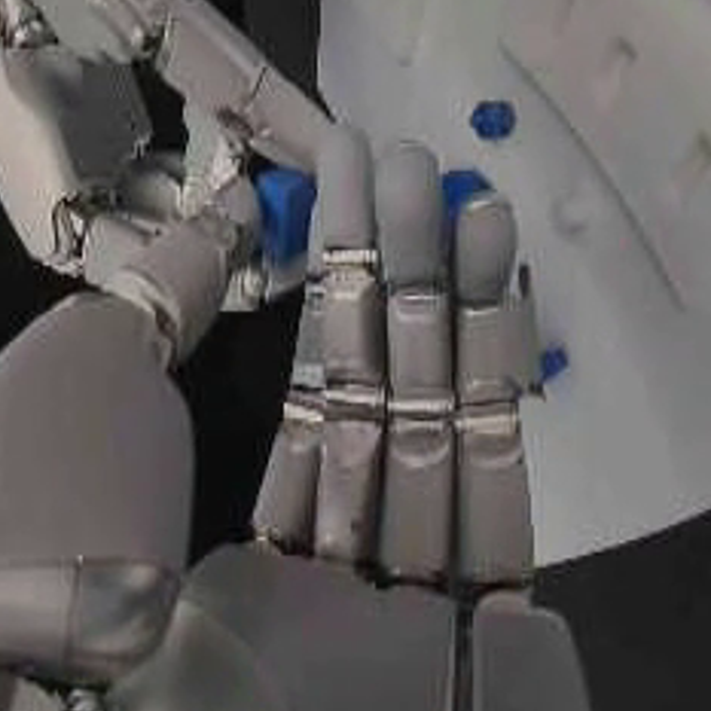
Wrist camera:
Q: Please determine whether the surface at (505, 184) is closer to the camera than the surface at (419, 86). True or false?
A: true
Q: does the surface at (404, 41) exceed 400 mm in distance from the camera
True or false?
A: false
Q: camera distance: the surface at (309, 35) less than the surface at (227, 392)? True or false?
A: true
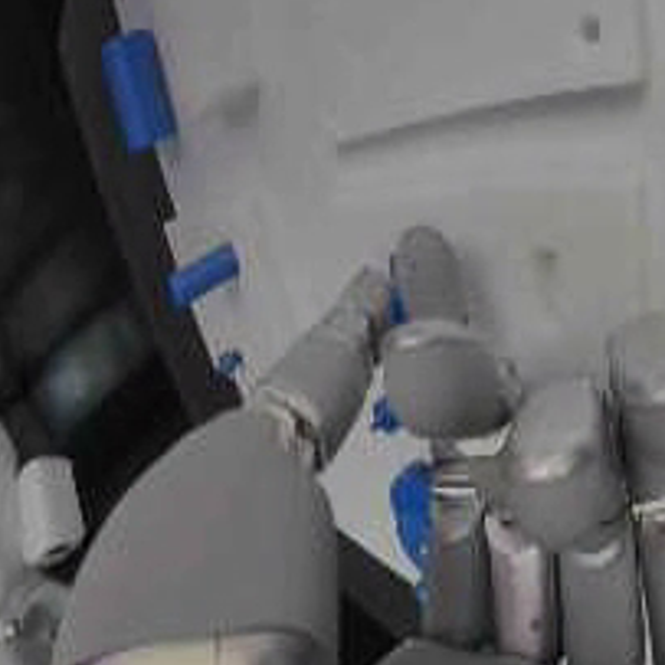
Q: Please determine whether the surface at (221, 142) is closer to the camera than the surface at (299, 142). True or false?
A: false
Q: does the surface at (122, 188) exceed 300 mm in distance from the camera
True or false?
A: true
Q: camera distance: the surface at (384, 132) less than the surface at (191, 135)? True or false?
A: true
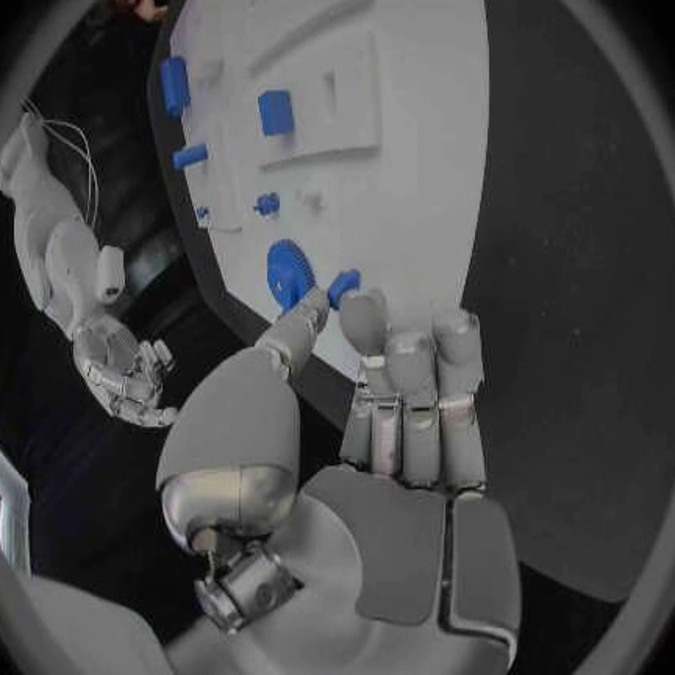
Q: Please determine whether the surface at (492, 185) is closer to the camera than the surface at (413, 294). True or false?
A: true
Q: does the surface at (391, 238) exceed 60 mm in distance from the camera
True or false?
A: true
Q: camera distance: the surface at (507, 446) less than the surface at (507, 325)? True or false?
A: false
